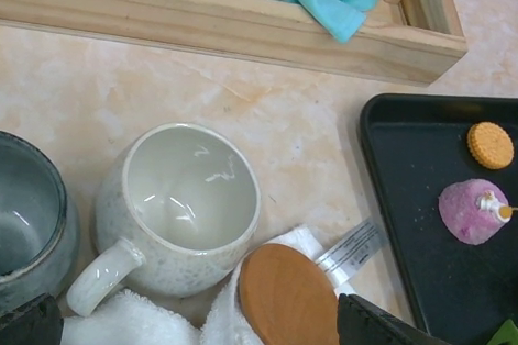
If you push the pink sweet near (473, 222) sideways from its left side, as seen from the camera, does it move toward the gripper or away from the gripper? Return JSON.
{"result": "away from the gripper"}
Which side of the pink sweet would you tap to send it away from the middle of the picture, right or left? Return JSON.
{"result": "left"}
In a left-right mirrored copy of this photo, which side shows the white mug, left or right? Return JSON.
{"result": "right"}
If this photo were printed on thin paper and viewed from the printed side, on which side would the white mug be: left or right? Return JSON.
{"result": "left"}
